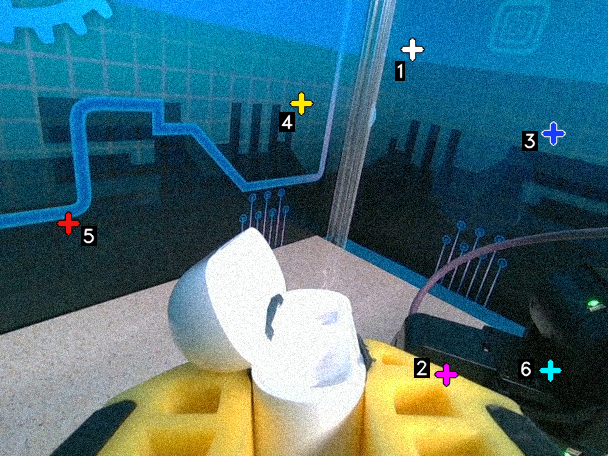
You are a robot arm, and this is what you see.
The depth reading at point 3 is 58.3 cm.
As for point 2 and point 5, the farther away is point 5.
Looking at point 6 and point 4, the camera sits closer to point 6.
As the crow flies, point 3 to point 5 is 72.8 cm.
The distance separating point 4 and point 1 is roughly 24.2 cm.
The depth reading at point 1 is 71.4 cm.
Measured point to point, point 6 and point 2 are 19.4 cm apart.
